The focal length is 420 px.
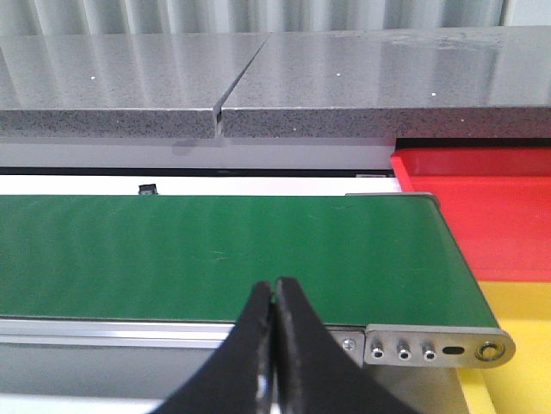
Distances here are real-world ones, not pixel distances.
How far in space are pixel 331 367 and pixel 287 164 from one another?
1.624ft

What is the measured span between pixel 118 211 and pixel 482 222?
36.1 centimetres

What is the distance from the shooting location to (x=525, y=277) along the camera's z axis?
324 millimetres

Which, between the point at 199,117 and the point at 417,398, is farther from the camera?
the point at 199,117

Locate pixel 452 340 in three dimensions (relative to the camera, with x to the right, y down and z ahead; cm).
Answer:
(9.9, 7.9, 23.5)

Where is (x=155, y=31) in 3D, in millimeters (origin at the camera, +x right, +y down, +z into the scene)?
(-301, -423, 1093)

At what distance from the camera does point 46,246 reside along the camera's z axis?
32.0 centimetres

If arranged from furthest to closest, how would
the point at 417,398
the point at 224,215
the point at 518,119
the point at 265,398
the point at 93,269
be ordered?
the point at 518,119, the point at 224,215, the point at 93,269, the point at 417,398, the point at 265,398

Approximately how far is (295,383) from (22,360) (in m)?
0.273

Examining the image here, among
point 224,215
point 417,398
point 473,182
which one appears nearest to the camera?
point 417,398

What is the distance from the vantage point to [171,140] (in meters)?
0.545

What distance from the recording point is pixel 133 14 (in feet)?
3.516

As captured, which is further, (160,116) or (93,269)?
(160,116)

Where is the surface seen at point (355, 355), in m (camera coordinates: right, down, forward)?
(0.048, 0.092, 0.246)

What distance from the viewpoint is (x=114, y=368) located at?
27.1 centimetres

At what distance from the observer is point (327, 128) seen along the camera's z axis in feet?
1.686

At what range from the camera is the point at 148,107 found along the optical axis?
0.525 m

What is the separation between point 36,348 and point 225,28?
0.944 metres

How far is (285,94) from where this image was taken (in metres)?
0.557

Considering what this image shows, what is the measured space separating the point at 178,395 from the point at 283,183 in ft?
1.587

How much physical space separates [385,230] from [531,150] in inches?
11.99

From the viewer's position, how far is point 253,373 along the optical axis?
7.1 centimetres

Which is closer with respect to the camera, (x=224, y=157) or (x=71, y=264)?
(x=71, y=264)
